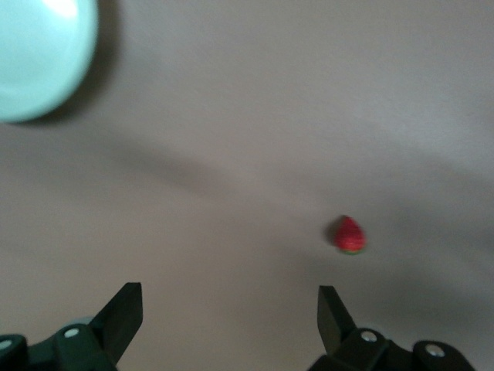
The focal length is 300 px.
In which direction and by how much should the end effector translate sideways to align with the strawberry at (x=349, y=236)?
112 millimetres right

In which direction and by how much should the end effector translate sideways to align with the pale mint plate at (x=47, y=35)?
172 millimetres left

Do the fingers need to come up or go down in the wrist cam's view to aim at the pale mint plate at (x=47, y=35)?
up

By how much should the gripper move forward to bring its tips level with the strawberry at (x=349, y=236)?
142 millimetres

